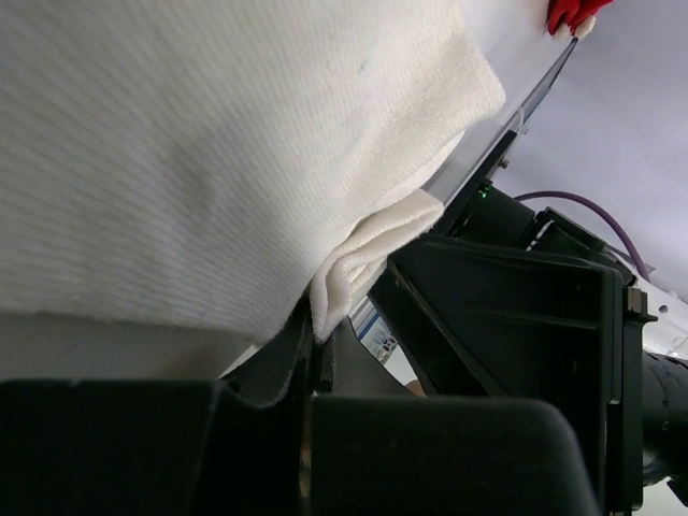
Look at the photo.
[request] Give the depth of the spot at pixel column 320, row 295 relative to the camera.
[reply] 128mm
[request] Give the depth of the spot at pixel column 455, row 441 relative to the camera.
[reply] 32mm
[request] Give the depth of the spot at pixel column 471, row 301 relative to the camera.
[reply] 156mm
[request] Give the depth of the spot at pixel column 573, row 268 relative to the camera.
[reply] 160mm
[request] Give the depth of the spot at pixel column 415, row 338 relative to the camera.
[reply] 186mm
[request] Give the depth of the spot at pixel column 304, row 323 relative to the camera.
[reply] 119mm
